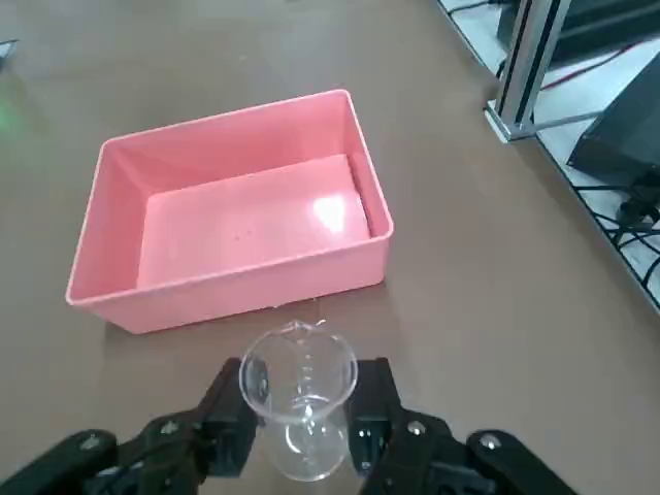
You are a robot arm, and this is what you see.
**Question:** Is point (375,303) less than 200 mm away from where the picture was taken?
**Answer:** no

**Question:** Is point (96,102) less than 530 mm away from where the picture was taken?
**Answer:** no

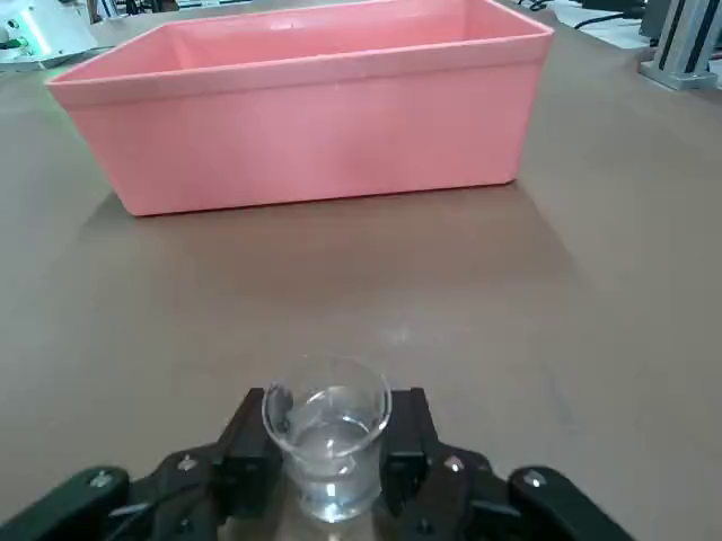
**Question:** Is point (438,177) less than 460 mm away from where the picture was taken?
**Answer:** yes

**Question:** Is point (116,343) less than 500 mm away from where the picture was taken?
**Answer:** yes

